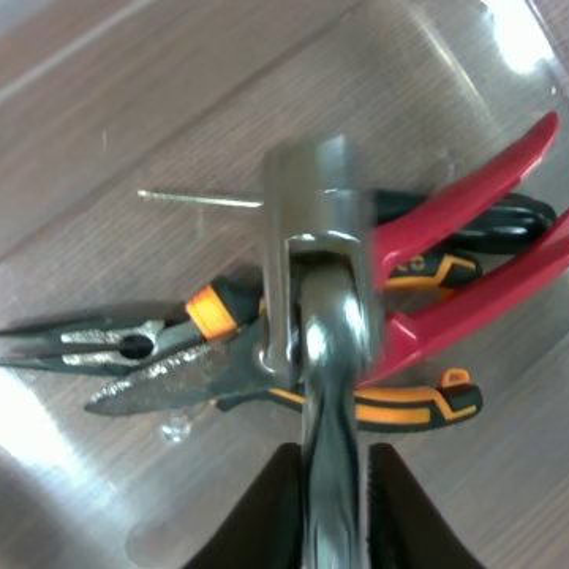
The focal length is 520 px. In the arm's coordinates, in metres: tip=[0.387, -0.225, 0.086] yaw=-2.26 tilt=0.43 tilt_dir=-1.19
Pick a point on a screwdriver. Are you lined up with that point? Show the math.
Screwdriver: pixel (509, 226)
Going straight down, the gripper lands at: (291, 374)
Error right in the picture ≈ 0.074 m
Error up in the picture ≈ 0.048 m
Picture right, in the arm's axes = (cos(yaw), sin(yaw)) = (cos(-2.26), sin(-2.26)) = (-0.636, -0.772)
Picture up, in the arm's axes = (-sin(yaw), cos(yaw)) = (0.772, -0.636)
Move = error right × picture right + error up × picture up = 0.074 × (-0.636, -0.772) + 0.048 × (0.772, -0.636) = (-0.010, -0.088) m
New position = tip + move = (0.387, -0.225) + (-0.010, -0.088) = (0.377, -0.313) m
Distance to move = √((-0.010)² + (-0.088)²) = 0.089 m
Lined up (within 0.02 m)? 0.089 ≥ 0.02, so no
